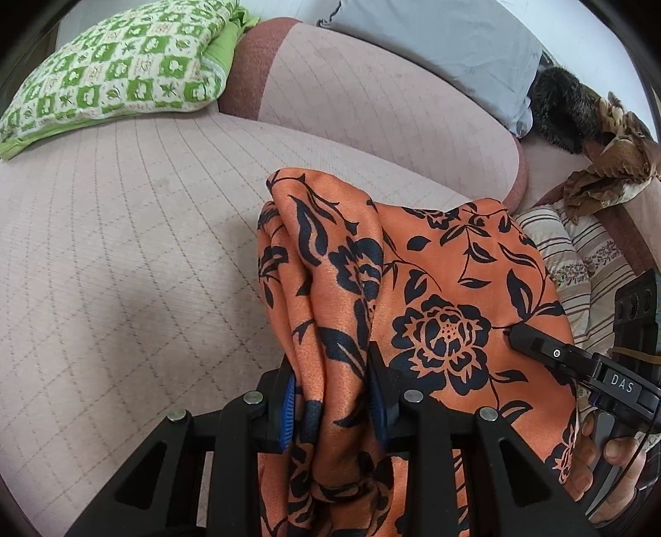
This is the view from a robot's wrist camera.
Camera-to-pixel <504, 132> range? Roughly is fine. 42 cm
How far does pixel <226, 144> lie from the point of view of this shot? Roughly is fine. 24 cm
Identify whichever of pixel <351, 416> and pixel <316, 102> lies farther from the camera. Pixel <316, 102>
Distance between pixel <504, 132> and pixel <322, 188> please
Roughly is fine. 60 cm
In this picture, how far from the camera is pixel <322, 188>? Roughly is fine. 13 cm
